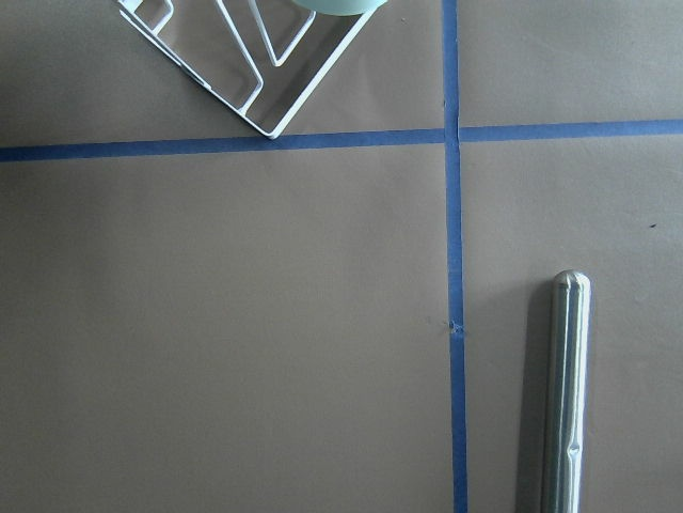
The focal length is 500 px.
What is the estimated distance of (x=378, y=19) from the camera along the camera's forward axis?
0.333 meters

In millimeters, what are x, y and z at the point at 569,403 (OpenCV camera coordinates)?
(152, 96, 332)

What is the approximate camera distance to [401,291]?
0.344 meters

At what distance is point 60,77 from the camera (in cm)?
33.9

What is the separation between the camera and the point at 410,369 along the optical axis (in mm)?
347

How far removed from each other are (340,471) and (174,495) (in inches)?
4.73

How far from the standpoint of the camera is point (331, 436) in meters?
0.350

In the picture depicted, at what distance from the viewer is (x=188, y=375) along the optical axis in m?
0.349

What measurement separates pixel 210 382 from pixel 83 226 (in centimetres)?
14.0

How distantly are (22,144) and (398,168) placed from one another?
0.852ft

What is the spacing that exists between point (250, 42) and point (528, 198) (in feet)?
0.709

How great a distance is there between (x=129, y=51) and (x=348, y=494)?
342 mm

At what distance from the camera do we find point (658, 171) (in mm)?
336

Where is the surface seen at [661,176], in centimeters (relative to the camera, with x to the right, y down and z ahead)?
(21.7, -5.6, 33.6)

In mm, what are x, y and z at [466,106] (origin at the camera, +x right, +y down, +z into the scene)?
(84, -103, 336)

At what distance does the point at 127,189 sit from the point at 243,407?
172 millimetres

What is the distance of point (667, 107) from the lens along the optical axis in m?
0.333

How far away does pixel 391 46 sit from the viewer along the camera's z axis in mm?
334
